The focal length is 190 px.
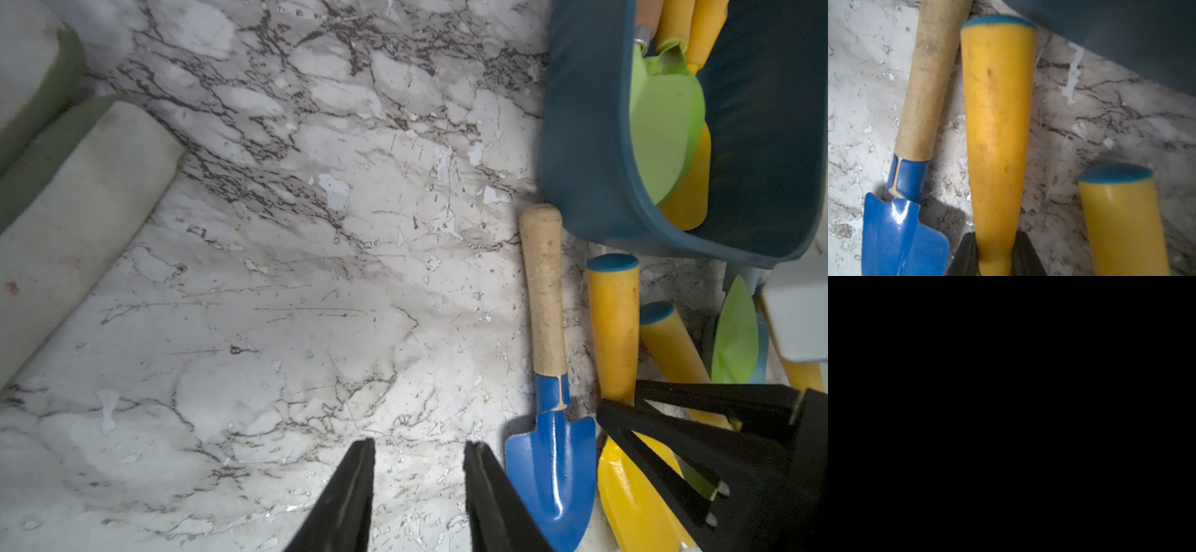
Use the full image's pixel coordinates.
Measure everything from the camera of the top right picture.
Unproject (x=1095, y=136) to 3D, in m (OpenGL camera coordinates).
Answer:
(0.037, 0.000, -0.092)

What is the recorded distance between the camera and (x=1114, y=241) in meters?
0.07

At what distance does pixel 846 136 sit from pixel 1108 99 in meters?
0.15

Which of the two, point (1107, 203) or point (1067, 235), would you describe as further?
point (1067, 235)

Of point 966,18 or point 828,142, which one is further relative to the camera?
point 828,142

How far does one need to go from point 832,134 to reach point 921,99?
0.253ft

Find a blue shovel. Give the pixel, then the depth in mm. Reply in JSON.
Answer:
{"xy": [902, 247], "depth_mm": 94}

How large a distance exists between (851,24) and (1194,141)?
180mm

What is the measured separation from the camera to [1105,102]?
90 millimetres

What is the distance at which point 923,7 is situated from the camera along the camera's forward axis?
0.08 m

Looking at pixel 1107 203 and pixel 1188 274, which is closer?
pixel 1107 203

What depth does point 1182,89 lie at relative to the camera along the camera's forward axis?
0.09m

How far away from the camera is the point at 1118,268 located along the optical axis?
0.07 metres

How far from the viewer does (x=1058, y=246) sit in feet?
0.32

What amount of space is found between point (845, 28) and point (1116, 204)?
0.16 m

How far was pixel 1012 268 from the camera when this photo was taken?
81 mm

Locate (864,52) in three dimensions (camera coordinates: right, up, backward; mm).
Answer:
(-86, 46, -100)

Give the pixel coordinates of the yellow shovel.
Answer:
(997, 116)

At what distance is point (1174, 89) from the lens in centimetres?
8.7
